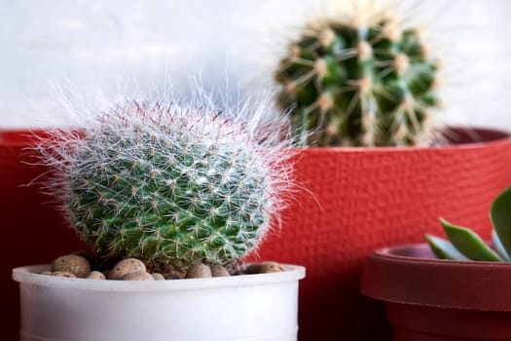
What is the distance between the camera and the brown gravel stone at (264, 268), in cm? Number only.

34.8

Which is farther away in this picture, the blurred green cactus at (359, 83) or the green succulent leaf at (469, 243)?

blurred green cactus

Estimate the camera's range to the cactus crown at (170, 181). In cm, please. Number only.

32.6

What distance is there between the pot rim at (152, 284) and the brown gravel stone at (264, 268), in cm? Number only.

4.5

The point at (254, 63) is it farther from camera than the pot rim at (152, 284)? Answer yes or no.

Yes

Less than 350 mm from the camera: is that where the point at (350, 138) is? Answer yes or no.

No

